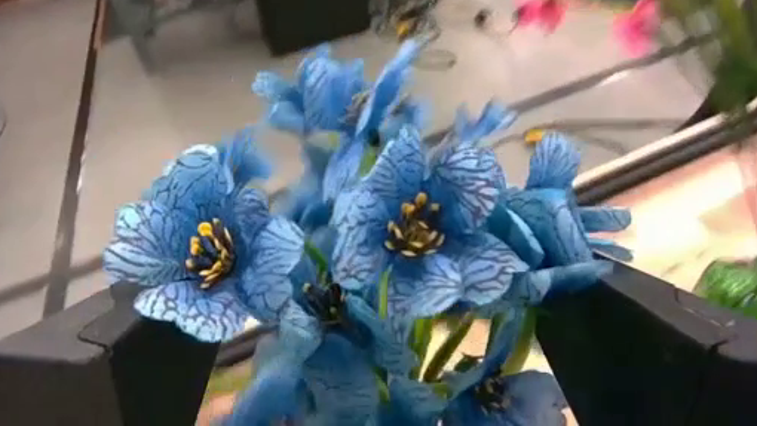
For a straight-on approach to the green vase at pixel (732, 278), what lateral and vertical repositioning does the gripper need first (millimetres)? Answer in JSON. Count right and down as positive.

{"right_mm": 287, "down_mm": 146}

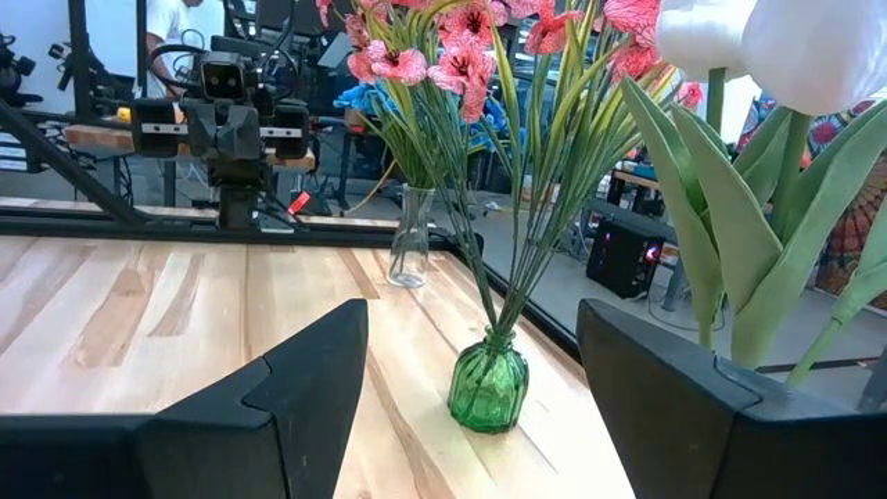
For a straight-on approach to the green stem at pixel (718, 74), what lateral and vertical repositioning does the gripper need first (millimetres)? Answer in JSON. Positive means right and down.

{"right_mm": 78, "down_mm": -57}

